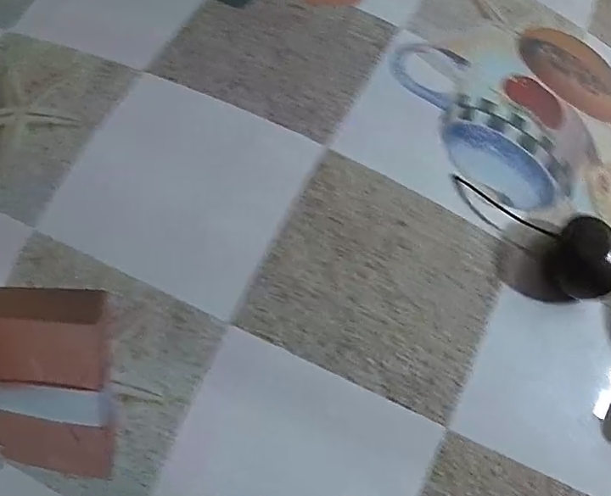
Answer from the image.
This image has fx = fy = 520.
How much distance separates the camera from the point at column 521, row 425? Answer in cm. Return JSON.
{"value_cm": 13.6}
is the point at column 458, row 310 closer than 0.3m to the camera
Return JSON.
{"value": true}
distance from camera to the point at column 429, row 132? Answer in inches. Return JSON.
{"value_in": 6.5}
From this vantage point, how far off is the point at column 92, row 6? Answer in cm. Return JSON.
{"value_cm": 16.9}
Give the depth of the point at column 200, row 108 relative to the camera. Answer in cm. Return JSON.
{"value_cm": 15.8}
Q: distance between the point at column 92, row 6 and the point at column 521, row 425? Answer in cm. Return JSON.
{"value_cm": 20.5}
